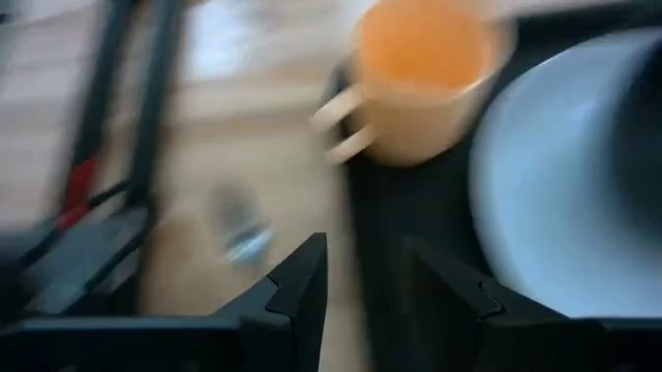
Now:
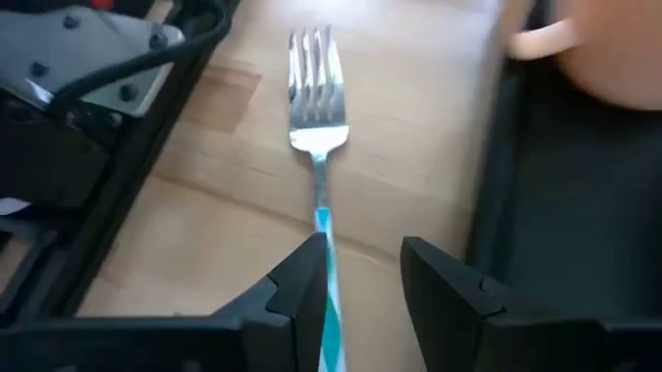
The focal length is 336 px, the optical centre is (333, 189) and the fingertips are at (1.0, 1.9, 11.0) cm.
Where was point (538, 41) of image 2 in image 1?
[350, 148]
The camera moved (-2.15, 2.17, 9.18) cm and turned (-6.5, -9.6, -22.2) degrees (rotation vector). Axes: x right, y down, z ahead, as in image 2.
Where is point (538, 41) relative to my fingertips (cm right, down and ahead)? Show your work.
Same point in image 1: (350, 148)
Lens distortion: small
Without the rotation = (350, 148) rotated by (6.5, 9.6, 22.2) degrees = (430, 129)
Parallax in x = 430 - 538 = -108 px
Pixels from centre = 430 - 333 = 97 px
Depth = (focal length * move right - pixels from centre * move ahead) / parallax = (336 * (-2.15) - 97 * 9.18) / (-108) = (-722.4 - 890.46) / (-108) = -1612.86 / (-108) = 14.9 cm
Right of the camera = (x - centre x) * depth / focal length = (538 - 333) * 14.9 / 336 = 9.1 cm
Down from the camera = (y - centre y) * depth / focal length = (41 - 189) * 14.9 / 336 = -6.6 cm
Offset = (right, down, depth) - fingertips = (9.1, -6.6, 14.9) - (1.0, 1.9, 11.0) = (8.1, -8.5, 3.9) cm
Between the fingers? no
